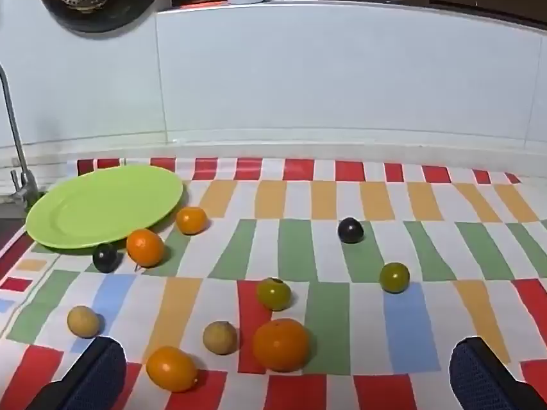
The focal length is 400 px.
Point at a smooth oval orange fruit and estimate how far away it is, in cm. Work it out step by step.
Location: (280, 341)
Edge pixels: (252, 345), (310, 345)
Size in pixels = 310 - 252 = 58 px
Physical size ≈ 4.1 cm
Depth = focal length * physical size / size in pixels = 400 * 4.1 / 58 = 28.3 cm
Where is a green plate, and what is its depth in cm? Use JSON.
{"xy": [98, 207], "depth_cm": 48.3}
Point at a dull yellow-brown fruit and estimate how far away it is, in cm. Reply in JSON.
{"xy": [84, 323], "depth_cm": 28.9}
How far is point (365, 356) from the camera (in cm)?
28.6
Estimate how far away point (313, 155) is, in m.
0.576
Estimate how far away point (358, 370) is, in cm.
27.5
